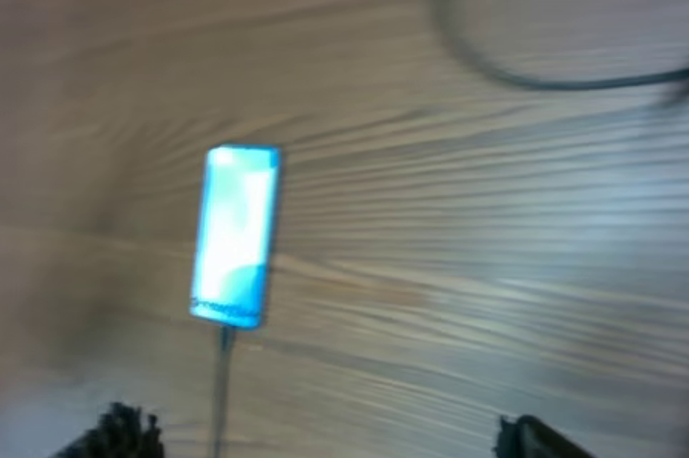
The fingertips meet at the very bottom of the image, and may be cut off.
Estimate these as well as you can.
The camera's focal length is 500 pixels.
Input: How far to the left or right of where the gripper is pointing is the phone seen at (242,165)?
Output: left: 0.087 m
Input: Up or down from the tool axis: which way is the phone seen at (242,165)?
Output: down
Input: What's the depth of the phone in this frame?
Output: 0.438 m
